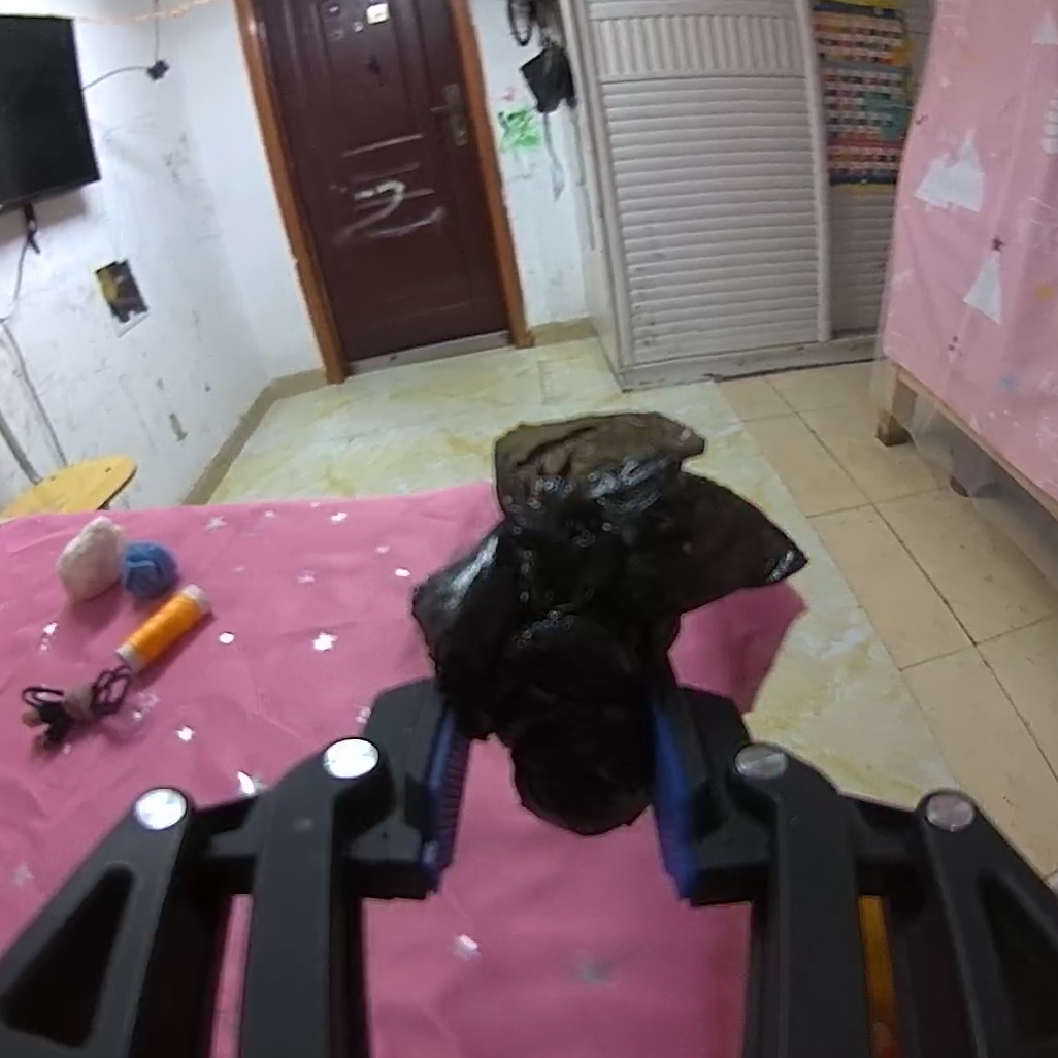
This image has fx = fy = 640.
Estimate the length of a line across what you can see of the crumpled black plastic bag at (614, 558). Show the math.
Actual size ≈ 6.2 cm
Edge pixels: (497, 739), (695, 433)
Apparent size = √((695 - 497)² + (739 - 433)²) = 364 px
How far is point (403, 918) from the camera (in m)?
0.16
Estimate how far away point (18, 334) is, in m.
1.09
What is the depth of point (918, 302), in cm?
131.1
